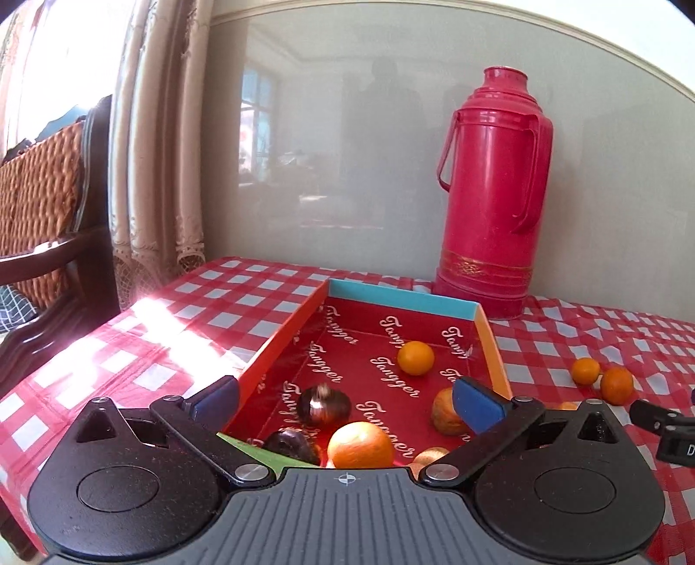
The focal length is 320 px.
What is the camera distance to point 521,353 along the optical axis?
0.34 meters

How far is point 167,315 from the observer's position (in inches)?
14.30

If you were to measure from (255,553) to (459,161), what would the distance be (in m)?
0.47

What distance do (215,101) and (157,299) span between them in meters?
0.44

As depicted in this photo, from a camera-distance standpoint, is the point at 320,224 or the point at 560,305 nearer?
the point at 560,305

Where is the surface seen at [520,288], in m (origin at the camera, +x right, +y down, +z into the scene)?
(0.248, -0.017, 0.419)

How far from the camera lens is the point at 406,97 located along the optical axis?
1.580 feet

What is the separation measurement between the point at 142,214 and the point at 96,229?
0.18 metres

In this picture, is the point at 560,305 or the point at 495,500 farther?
the point at 560,305

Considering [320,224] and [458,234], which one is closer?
[458,234]

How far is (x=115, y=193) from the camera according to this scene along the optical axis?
479 mm

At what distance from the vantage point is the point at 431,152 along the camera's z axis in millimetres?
509

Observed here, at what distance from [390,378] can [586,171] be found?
53.3 centimetres

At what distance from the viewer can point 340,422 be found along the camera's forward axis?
8.61 inches

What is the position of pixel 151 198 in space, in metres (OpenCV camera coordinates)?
(-0.366, -0.191, 0.508)

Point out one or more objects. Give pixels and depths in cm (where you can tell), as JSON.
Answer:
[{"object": "wicker chair", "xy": [39, 208]}, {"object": "shallow red box", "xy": [347, 304], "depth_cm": 35.8}, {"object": "brownish fruit", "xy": [442, 412], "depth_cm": 22.2}]

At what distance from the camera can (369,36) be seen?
0.45 metres

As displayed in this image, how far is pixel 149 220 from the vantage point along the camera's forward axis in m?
0.52
